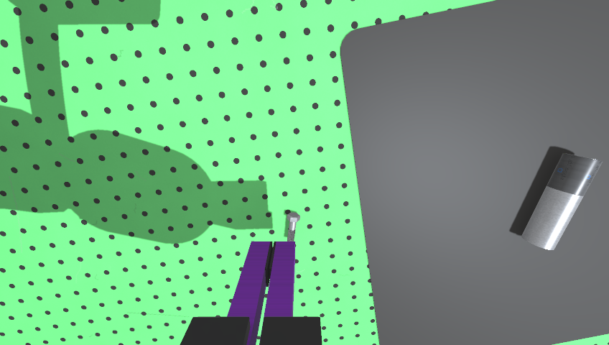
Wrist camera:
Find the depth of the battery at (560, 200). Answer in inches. About 6.3 in.
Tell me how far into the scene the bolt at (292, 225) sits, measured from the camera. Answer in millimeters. About 167 mm.
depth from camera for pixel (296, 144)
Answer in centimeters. About 15.7 cm.
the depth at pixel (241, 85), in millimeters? About 145 mm.
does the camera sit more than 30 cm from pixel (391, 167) No.
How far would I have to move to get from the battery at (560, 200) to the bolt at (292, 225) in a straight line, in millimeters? About 178 mm.
